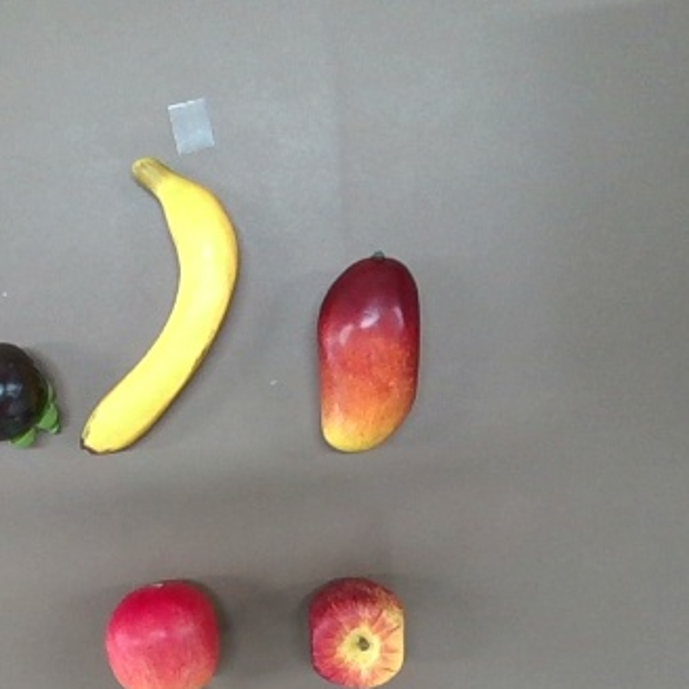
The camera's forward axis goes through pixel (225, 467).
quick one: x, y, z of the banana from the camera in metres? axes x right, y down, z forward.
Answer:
(-0.014, -0.144, 0.498)
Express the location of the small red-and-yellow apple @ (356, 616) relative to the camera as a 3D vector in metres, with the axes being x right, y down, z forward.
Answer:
(0.084, 0.096, 0.522)
